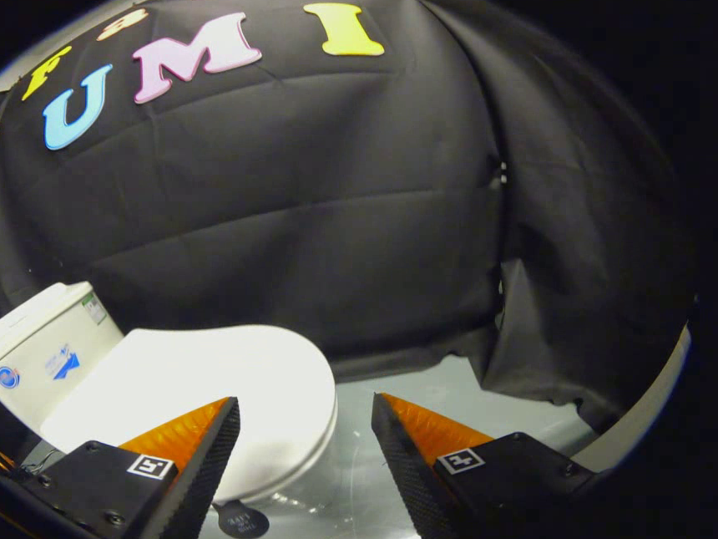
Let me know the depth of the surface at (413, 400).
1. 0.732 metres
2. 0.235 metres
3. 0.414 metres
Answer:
1
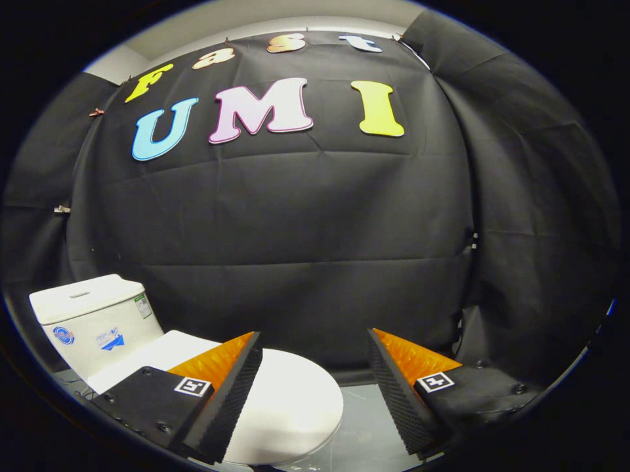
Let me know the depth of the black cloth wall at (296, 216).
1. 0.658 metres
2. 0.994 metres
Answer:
1
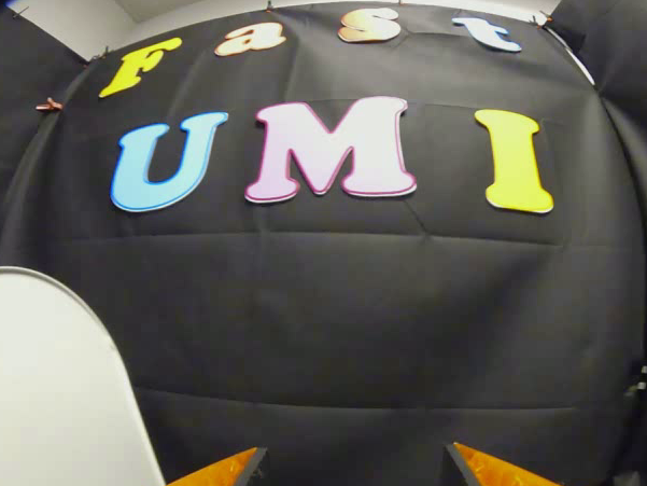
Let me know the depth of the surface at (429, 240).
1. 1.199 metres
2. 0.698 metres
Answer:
2
